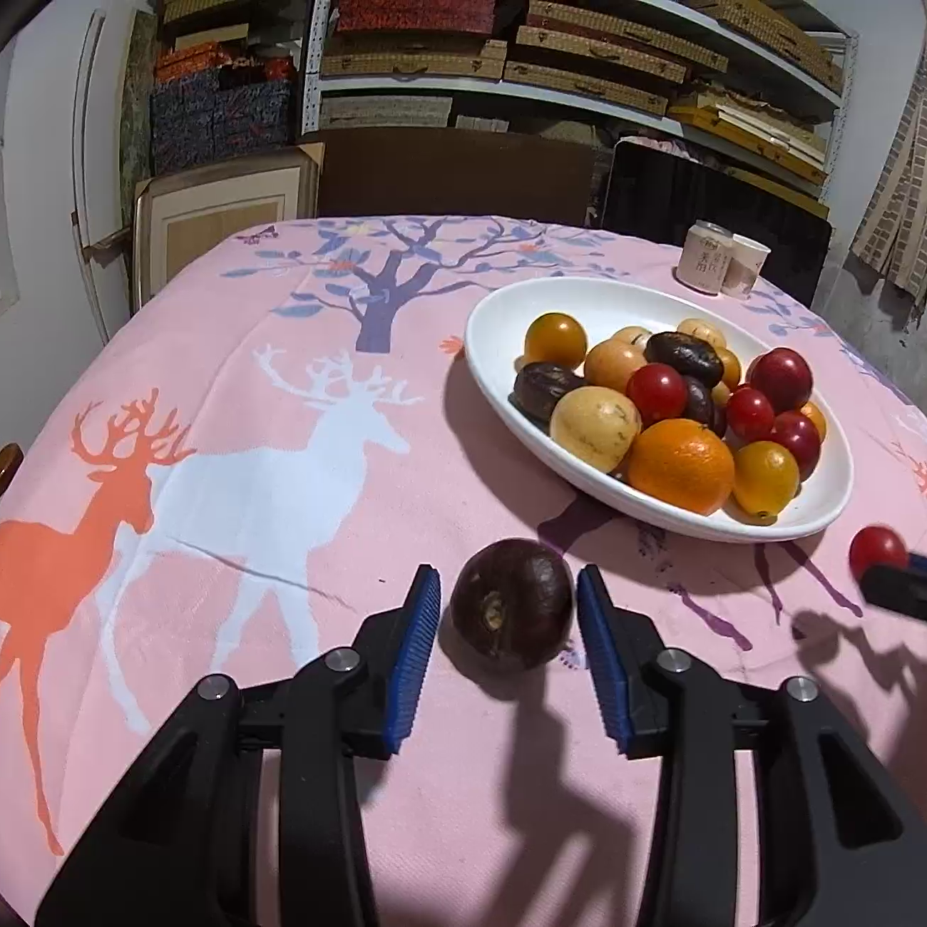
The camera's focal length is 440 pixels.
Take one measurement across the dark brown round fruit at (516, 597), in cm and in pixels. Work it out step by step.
True span ≈ 3.9 cm
Endpoints: (491, 661), (539, 542)
Span in the image = √((539 − 491)² + (661 − 542)²) = 128 px
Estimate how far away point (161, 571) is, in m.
0.133
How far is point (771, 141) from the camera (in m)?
1.005
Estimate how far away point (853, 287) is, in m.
1.228
